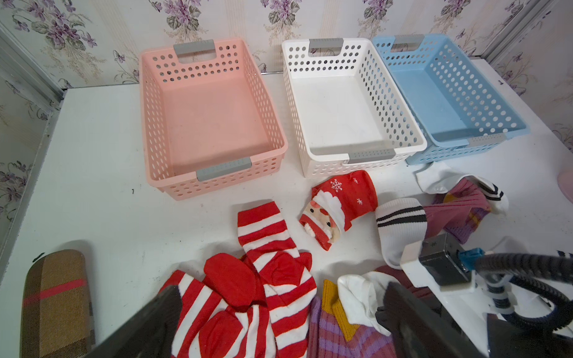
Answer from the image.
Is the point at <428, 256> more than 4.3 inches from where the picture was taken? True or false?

True

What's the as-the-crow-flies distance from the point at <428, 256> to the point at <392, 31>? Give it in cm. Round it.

Around 59 centimetres.

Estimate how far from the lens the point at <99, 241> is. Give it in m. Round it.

Its depth is about 0.32 metres.

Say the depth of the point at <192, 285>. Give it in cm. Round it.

Close to 28 centimetres.

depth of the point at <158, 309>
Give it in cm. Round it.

About 8 centimetres.

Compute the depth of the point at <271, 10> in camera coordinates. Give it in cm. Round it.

Depth: 45 centimetres.

